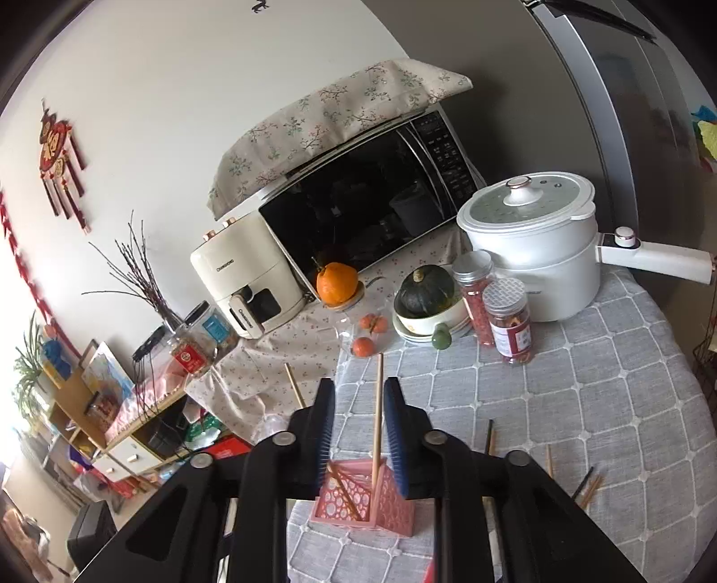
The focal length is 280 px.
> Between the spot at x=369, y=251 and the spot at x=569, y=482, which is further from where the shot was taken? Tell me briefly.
the spot at x=369, y=251
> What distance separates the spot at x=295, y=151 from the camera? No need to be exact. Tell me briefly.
Looks like 445mm.
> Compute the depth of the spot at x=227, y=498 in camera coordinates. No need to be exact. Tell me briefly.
Roughly 66mm from the viewpoint.
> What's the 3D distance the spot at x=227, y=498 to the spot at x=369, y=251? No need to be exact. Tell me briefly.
About 560mm apart.
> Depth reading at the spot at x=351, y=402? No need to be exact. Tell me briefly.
Approximately 471mm.
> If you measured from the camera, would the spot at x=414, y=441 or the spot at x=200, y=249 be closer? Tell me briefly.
The closer one is the spot at x=414, y=441.
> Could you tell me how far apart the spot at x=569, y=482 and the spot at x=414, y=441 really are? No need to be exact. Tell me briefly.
About 270mm, straight-line.
